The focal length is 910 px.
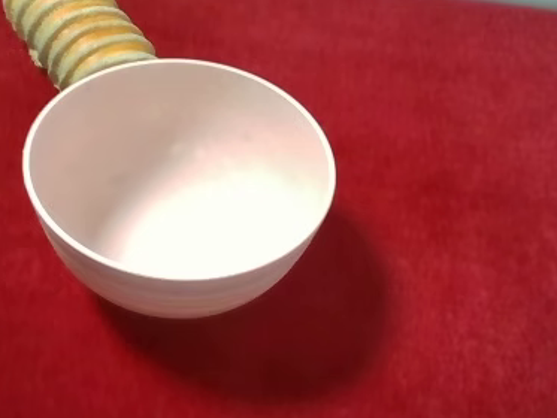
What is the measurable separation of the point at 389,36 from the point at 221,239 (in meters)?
0.233

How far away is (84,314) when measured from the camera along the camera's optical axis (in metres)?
0.449

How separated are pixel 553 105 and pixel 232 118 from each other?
241mm

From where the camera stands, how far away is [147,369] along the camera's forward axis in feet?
1.424

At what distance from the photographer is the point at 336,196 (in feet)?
1.733

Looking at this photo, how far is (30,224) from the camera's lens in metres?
0.483

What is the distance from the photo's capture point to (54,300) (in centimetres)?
45.2

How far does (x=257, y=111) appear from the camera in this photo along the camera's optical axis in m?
0.484

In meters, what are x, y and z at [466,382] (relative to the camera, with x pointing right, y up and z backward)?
(0.092, -0.085, -0.456)

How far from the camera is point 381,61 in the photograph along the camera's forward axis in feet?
2.030

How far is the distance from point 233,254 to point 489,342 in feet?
0.455

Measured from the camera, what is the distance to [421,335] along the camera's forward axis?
0.471 m

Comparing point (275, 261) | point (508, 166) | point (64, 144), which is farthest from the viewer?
point (508, 166)

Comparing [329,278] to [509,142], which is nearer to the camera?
[329,278]

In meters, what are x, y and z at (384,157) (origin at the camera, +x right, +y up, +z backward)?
(0.064, 0.031, -0.555)

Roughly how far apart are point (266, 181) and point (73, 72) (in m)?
0.136

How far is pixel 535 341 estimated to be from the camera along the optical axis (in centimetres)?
48.0

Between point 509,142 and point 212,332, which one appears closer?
point 212,332

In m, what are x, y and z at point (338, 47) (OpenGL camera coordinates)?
(0.041, 0.112, -0.624)

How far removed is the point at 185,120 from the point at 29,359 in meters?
0.152

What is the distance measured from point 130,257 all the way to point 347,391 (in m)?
0.129

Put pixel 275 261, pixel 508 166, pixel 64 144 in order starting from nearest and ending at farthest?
pixel 275 261
pixel 64 144
pixel 508 166

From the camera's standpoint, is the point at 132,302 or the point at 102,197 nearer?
the point at 132,302
